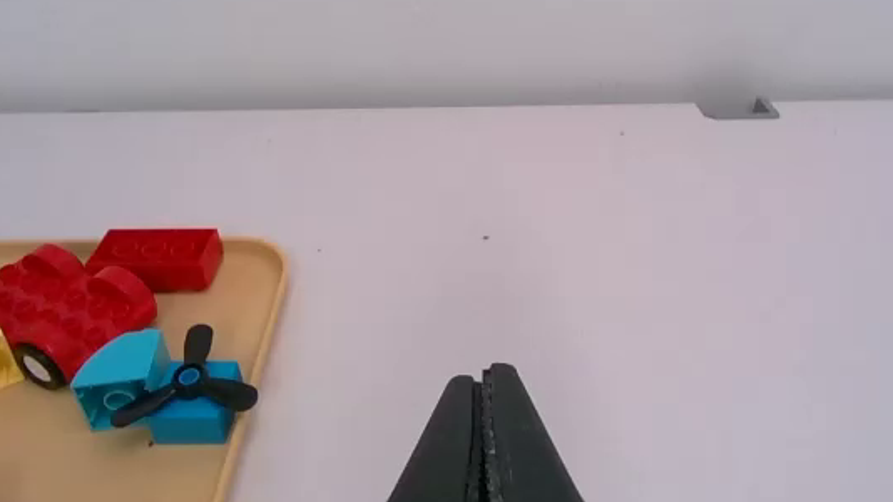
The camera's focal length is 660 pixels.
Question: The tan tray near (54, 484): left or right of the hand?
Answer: Left, no doubt.

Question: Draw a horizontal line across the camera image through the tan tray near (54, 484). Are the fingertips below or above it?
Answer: The fingertips appear above the tan tray near (54, 484) in the camera image.

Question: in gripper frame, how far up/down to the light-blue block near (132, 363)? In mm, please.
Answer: Move the gripper 134 millimetres down.

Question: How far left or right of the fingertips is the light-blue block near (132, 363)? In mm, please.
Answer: Close to 156 millimetres left.

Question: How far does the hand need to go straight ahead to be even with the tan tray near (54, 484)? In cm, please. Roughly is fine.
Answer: 12 centimetres or so.

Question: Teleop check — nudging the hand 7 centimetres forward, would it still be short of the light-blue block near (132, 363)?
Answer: yes

